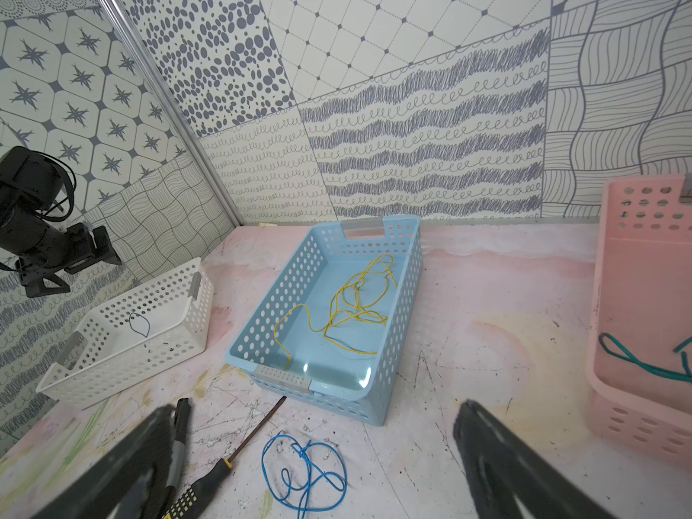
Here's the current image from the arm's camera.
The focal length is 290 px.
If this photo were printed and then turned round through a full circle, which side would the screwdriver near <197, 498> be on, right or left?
left

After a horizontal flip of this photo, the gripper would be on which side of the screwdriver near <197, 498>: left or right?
left

